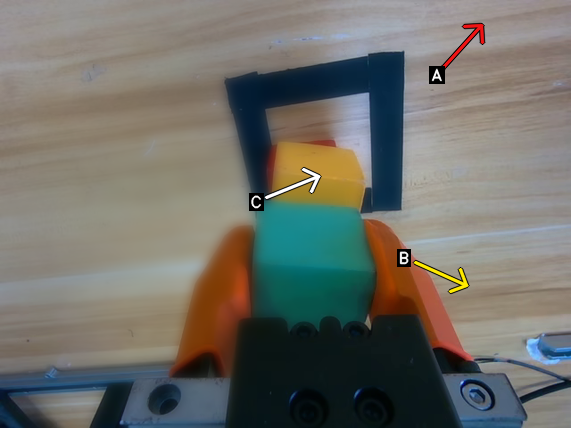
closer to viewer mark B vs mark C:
Mark C.
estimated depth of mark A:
7.3 inches.
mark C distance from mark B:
7.9 inches.
